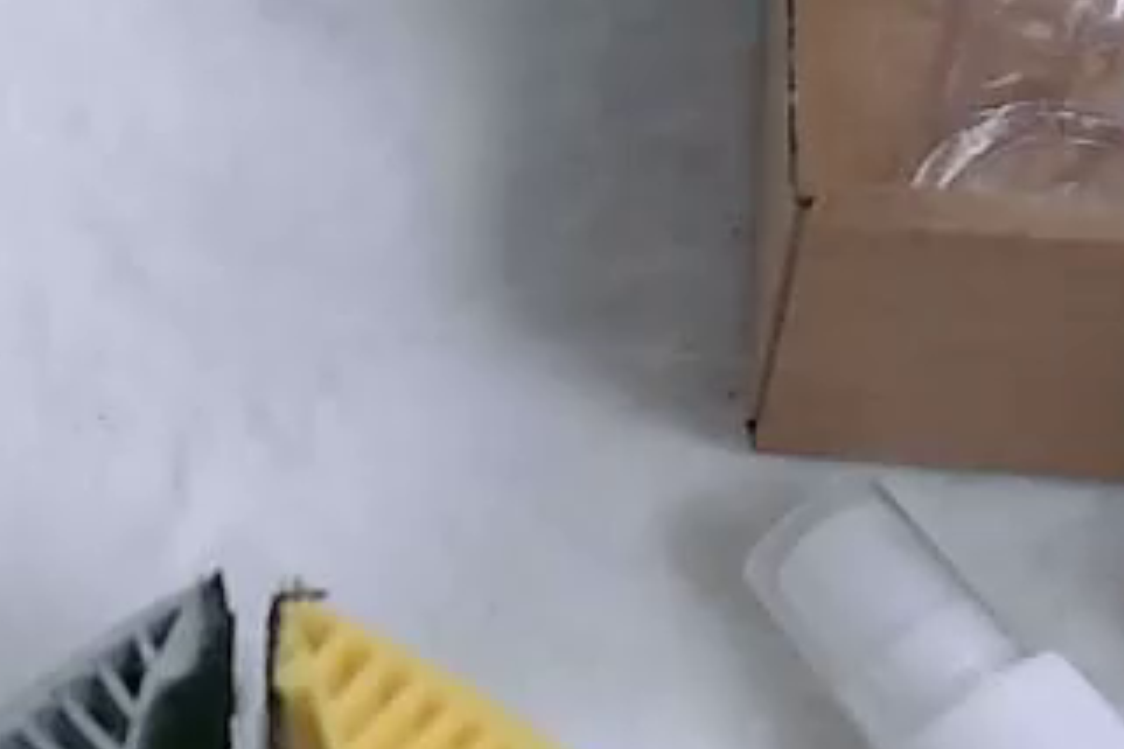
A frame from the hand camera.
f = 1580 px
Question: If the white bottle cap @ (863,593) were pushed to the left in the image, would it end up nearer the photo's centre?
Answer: Yes

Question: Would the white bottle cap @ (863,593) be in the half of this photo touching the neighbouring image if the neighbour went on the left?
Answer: No

